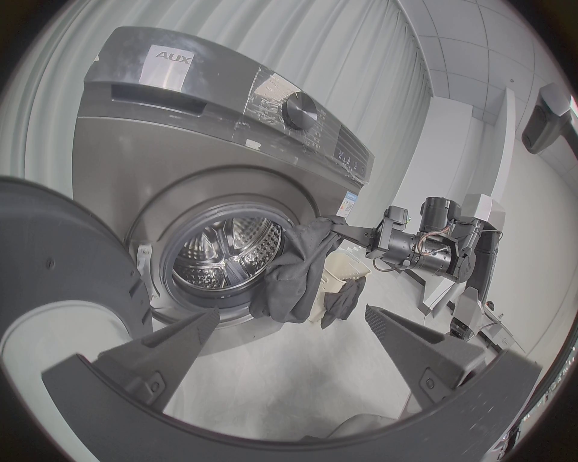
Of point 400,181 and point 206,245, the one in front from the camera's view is point 206,245.
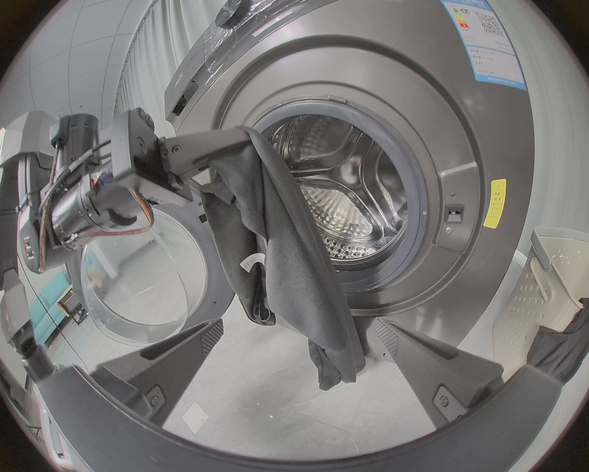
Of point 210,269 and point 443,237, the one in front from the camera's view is point 443,237.
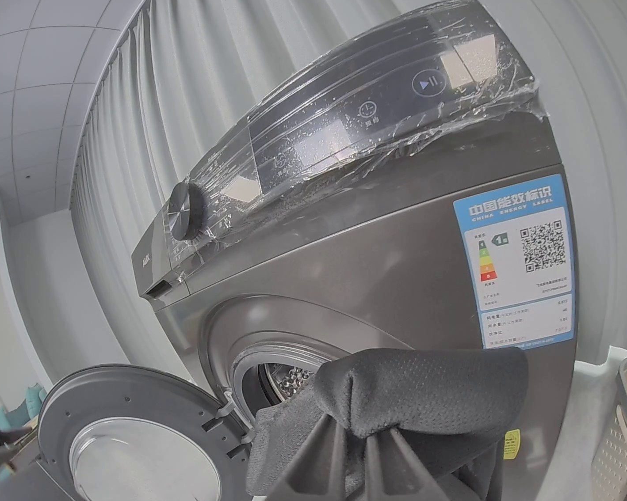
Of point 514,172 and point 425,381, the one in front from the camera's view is point 425,381.
